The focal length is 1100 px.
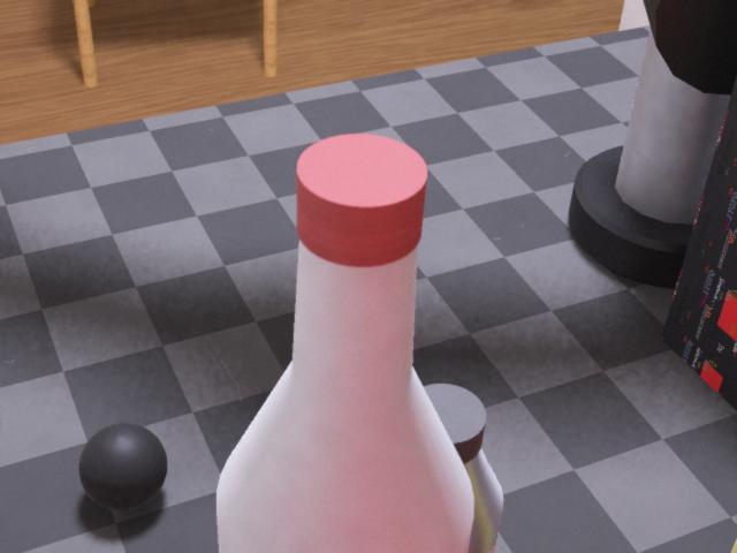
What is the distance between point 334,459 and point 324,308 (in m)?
0.04

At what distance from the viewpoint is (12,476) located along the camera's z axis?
562 mm

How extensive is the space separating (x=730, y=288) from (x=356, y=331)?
0.39m

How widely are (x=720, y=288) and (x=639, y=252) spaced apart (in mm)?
91

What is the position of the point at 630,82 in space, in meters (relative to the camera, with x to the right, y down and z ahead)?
(0.217, -0.161, 0.913)

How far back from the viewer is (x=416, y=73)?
2.981 feet

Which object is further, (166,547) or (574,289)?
(574,289)

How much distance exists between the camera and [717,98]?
2.110 feet

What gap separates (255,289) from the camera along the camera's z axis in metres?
0.69

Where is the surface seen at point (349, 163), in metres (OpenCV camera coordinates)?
(-0.004, -0.026, 0.255)

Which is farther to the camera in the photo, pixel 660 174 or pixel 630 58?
pixel 630 58

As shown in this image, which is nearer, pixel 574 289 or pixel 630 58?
pixel 574 289

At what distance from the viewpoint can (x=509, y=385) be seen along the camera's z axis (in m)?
0.63

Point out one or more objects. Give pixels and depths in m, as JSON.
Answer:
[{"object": "ball", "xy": [122, 467], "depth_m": 0.522}]

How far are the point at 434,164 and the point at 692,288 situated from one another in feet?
0.79

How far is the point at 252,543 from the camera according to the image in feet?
0.99

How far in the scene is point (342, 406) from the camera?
0.917 feet

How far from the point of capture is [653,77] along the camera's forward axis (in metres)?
0.66
